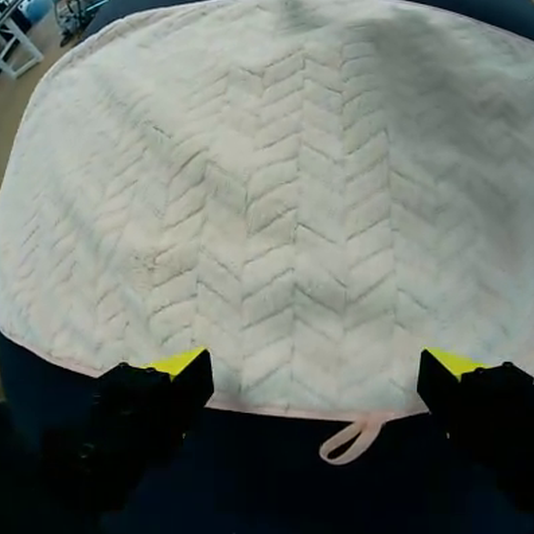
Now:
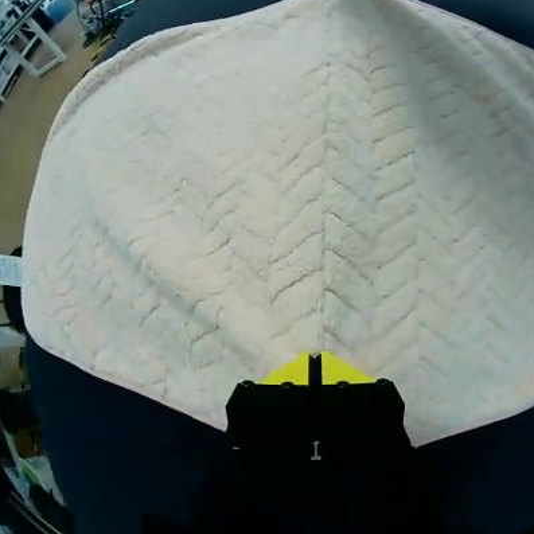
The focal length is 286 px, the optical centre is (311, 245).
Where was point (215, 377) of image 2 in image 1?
hidden
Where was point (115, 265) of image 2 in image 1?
[79, 244]
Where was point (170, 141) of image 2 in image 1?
[138, 112]
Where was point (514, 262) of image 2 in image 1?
[506, 224]
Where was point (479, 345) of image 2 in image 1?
[476, 312]
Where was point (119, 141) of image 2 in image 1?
[87, 118]
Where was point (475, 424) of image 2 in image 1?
hidden
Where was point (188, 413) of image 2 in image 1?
hidden
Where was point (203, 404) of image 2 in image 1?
hidden
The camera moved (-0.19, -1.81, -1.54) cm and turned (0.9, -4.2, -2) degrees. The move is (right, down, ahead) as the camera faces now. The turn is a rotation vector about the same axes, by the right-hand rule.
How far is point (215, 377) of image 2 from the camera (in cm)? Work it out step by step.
In image 1: hidden, so can't triangulate
Depth ≈ 15.3 cm
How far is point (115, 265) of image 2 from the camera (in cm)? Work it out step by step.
In image 1: (79, 244)
Lens distortion: too large to triangulate
Depth ≈ 16.9 cm
